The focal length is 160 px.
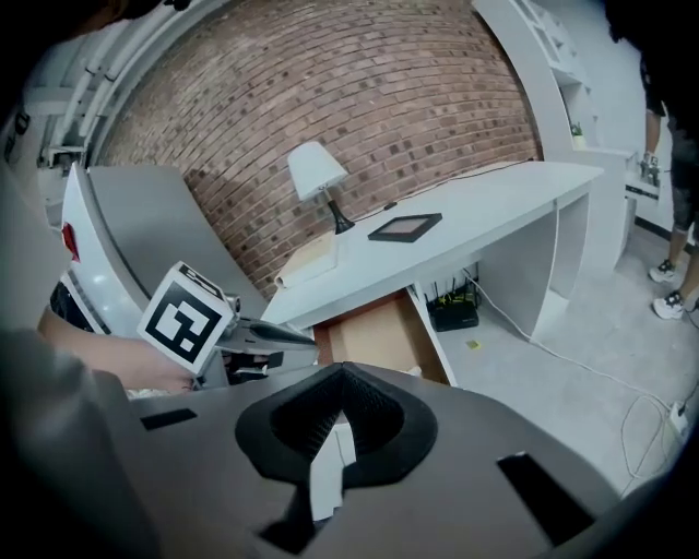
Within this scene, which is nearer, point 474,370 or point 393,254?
point 393,254

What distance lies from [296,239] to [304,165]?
1.290 feet

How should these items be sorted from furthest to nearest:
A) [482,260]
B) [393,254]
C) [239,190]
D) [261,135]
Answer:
[482,260]
[239,190]
[261,135]
[393,254]

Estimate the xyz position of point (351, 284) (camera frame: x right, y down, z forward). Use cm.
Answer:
(0.6, 0.7, 29.3)

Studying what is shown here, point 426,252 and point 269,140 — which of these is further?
point 269,140

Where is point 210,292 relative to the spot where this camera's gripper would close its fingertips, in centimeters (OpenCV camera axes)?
(-11.5, -4.3, 1.4)

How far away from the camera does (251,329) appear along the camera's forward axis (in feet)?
0.59

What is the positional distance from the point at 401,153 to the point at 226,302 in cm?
89.6

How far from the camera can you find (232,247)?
31.92 inches

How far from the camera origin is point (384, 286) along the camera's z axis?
1.111 feet

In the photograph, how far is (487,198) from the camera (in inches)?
12.39

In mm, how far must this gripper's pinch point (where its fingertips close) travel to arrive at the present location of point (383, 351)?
375

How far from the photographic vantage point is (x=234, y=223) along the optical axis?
29.60 inches

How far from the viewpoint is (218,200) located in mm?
685

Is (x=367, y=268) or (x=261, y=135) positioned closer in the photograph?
(x=367, y=268)

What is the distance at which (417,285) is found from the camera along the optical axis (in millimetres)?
351

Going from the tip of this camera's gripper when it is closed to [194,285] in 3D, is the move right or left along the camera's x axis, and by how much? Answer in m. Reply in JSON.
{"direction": "left", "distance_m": 0.116}

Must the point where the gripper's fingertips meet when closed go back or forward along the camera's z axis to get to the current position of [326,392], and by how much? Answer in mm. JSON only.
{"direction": "back", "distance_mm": 23}

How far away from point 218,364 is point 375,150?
2.940ft

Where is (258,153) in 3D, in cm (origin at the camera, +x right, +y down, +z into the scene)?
(-42.3, -60.1, 60.7)

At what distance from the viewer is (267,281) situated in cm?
92.6

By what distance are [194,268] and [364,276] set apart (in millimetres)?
698

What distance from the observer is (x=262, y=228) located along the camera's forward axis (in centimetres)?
78.3

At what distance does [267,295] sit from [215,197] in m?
0.64

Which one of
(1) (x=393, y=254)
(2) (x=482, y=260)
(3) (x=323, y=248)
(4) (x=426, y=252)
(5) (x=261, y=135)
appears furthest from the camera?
(2) (x=482, y=260)

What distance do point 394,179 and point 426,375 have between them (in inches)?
31.97

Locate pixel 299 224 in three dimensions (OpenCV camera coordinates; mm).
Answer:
(-242, -283, 789)
